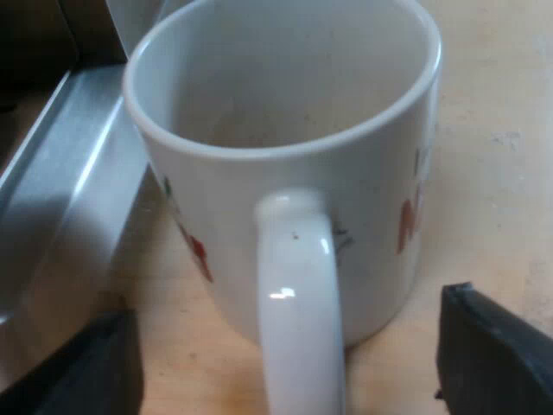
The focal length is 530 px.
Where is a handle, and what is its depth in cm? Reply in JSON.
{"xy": [298, 298], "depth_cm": 10.4}
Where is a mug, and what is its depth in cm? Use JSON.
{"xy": [282, 114], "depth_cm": 19.0}
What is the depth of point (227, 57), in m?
0.169
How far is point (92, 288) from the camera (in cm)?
17.9
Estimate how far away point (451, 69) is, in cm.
27.8
